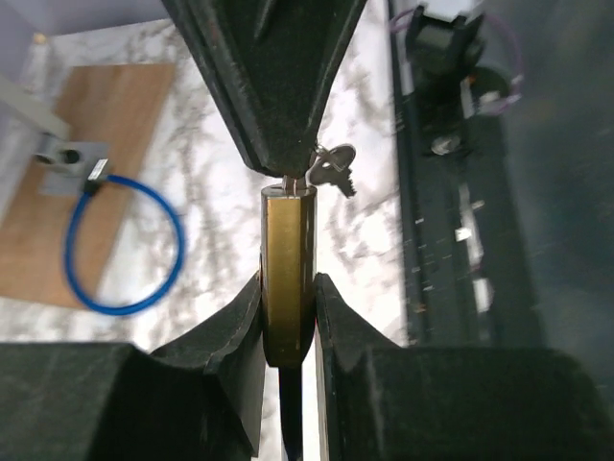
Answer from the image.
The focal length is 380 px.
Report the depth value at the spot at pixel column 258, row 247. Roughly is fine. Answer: ~52 centimetres
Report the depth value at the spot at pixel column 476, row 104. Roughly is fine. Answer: ~54 centimetres
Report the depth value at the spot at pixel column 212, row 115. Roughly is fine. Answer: ~62 centimetres
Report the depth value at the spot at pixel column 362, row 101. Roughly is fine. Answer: ~57 centimetres
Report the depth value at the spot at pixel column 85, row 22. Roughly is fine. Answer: ~77 centimetres
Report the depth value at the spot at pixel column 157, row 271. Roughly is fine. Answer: ~53 centimetres
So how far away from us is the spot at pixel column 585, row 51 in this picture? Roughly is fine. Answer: ~53 centimetres
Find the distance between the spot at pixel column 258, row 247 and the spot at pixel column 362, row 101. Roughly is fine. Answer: ~27 centimetres
